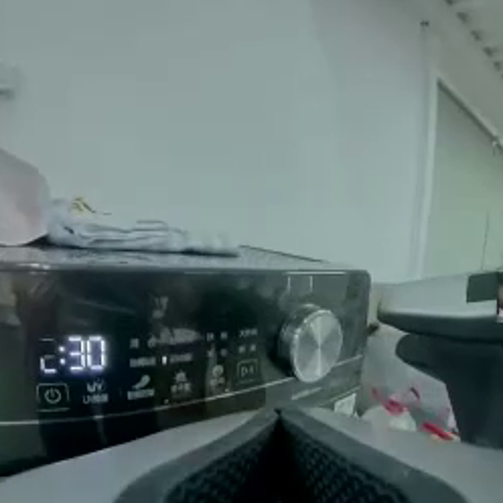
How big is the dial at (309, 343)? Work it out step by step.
Real size ≈ 6.4 cm
Edge pixels: (293, 376), (327, 309)
Size in pixels = √((327 − 293)² + (376 − 309)²) = 75 px
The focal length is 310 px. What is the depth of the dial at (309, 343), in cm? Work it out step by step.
Distance from the camera = focal length × real size ÷ size in pixels = 310 × 6.4 ÷ 75 = 26.5 cm
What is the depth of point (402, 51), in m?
1.462
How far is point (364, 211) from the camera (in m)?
1.425
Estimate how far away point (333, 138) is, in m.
1.250
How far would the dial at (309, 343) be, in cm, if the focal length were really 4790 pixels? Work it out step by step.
Distance from the camera = focal length × real size ÷ size in pixels = 4790 × 6.4 ÷ 75 = 408.7 cm
